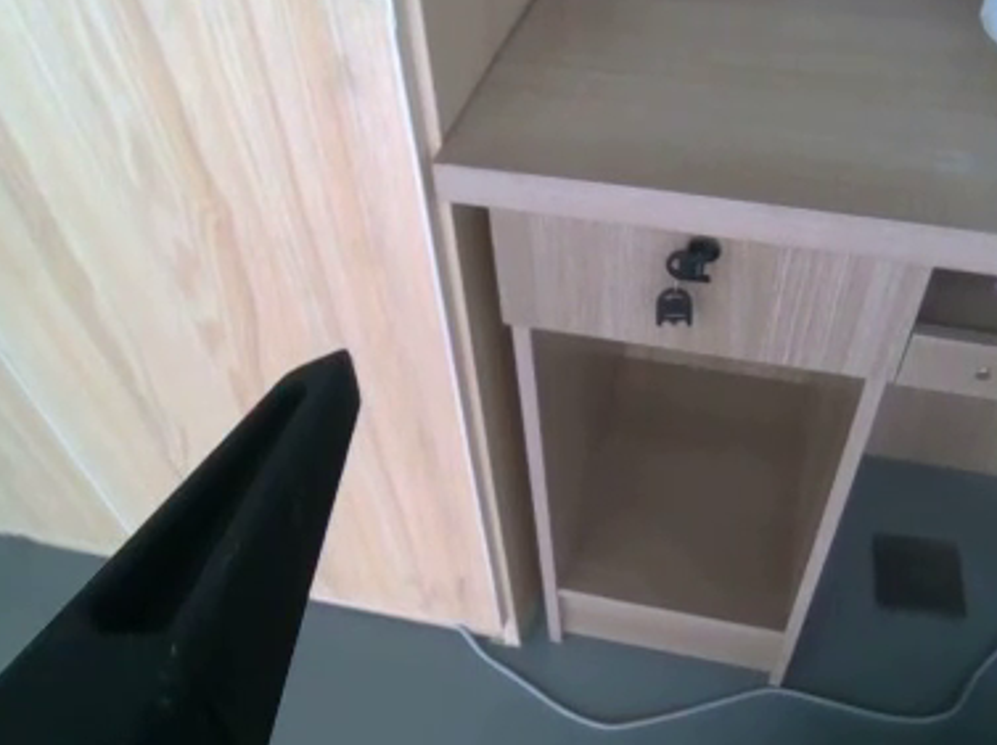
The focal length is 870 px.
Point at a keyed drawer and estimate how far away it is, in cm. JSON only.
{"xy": [789, 305], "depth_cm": 56.9}
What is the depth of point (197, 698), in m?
0.083
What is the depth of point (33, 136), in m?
0.554
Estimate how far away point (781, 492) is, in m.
1.045
